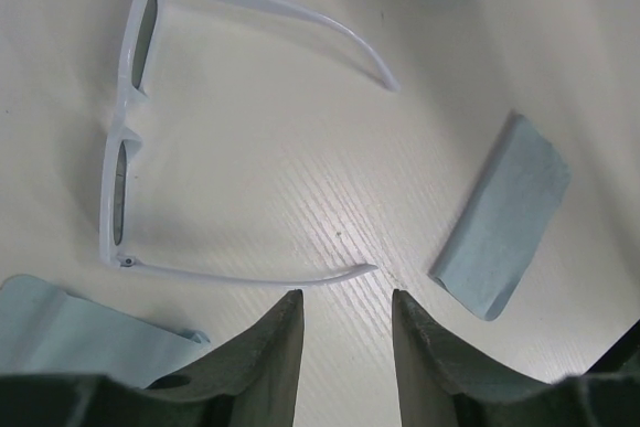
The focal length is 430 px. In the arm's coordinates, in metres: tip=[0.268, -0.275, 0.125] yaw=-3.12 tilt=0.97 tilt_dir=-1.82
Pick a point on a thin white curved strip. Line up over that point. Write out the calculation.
Thin white curved strip: pixel (254, 1)
Going straight down, the gripper lands at: (277, 285)
Offset right in the picture: about -0.015 m
Offset up in the picture: about 0.165 m
Picture right, in the arm's axes = (cos(yaw), sin(yaw)) = (cos(-3.12), sin(-3.12)) = (-1.000, -0.022)
Picture up, in the arm's axes = (-sin(yaw), cos(yaw)) = (0.022, -1.000)
Move = offset right * picture right + offset up * picture up = -0.015 * (-1.000, -0.022) + 0.165 * (0.022, -1.000) = (0.019, -0.165) m
Goal = tip + move = (0.268, -0.275) + (0.019, -0.165) = (0.287, -0.440) m
Length of the move = sqrt(0.019^2 + (-0.165)^2) = 0.166 m
Lined up before moving (within 0.02 m)? 0.166 >= 0.02, so no
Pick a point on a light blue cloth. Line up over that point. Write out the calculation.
Light blue cloth: pixel (487, 255)
Going straight down, the gripper lands at: (277, 285)
Offset right in the picture: about 0.153 m
Offset up in the picture: about 0.018 m
Picture right, in the arm's axes = (cos(yaw), sin(yaw)) = (cos(-3.12), sin(-3.12)) = (-1.000, -0.022)
Picture up, in the arm's axes = (-sin(yaw), cos(yaw)) = (0.022, -1.000)
Move = offset right * picture right + offset up * picture up = 0.153 * (-1.000, -0.022) + 0.018 * (0.022, -1.000) = (-0.153, -0.021) m
Goal = tip + move = (0.268, -0.275) + (-0.153, -0.021) = (0.115, -0.296) m
Length of the move = sqrt((-0.153)^2 + (-0.021)^2) = 0.154 m
Lined up before moving (within 0.02 m)? 0.154 >= 0.02, so no
